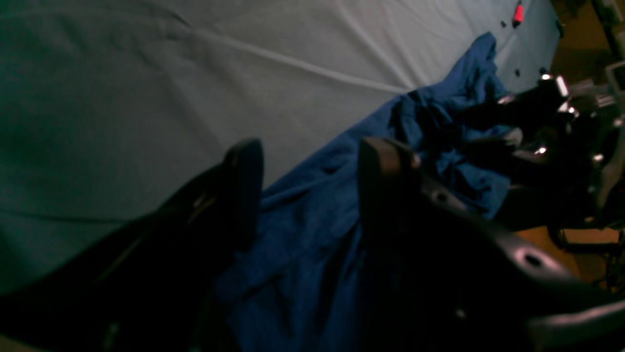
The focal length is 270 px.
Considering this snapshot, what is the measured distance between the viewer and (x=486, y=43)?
1.646ft

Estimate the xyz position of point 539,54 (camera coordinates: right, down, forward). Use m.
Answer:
(0.582, -0.328, 0.687)

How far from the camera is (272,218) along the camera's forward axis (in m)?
0.222

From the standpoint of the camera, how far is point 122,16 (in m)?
0.195

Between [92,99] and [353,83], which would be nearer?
[92,99]

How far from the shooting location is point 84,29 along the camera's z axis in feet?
0.594

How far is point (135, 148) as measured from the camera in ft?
0.609

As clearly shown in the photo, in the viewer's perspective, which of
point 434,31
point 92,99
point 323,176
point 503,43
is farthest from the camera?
point 503,43

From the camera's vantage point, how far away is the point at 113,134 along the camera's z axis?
0.590 feet

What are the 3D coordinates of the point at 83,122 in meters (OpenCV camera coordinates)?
(-0.154, -0.037, 0.172)

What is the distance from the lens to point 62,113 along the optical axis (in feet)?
0.548

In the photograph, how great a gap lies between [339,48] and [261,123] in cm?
14.4

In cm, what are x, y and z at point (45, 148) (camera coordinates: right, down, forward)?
(-16.7, -1.9, 16.0)

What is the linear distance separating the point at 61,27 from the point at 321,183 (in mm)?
219

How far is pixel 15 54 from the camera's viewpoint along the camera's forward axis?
0.159 meters

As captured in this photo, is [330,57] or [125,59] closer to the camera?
[125,59]

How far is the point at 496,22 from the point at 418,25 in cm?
30.6

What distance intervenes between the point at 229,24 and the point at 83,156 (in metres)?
0.161

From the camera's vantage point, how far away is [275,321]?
204 mm

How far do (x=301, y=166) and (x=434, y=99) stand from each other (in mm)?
239

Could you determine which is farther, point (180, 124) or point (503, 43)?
point (503, 43)

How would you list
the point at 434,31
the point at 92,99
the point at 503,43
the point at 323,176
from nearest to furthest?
the point at 92,99 → the point at 323,176 → the point at 434,31 → the point at 503,43

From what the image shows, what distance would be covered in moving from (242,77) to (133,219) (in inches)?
5.71
